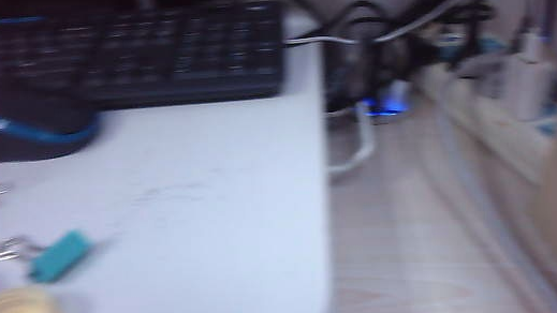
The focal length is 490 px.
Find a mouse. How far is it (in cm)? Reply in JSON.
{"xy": [33, 124], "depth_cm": 29.4}
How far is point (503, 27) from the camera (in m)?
0.48
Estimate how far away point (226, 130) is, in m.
0.33
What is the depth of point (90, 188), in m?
0.28
